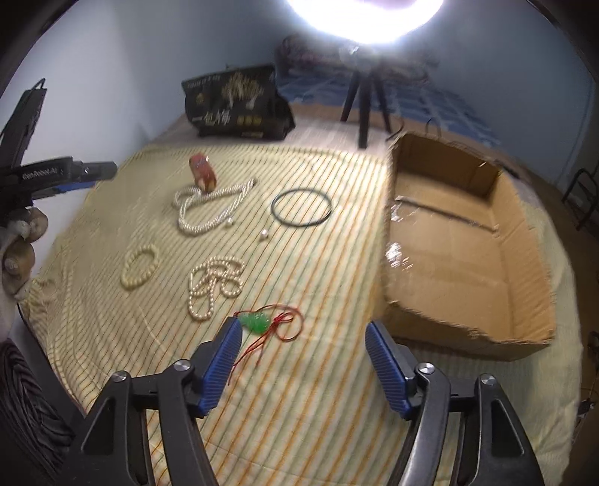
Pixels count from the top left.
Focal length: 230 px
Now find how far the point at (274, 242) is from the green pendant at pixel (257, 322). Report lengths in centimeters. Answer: 8.7 cm
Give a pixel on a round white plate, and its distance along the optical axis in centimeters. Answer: No round white plate in view
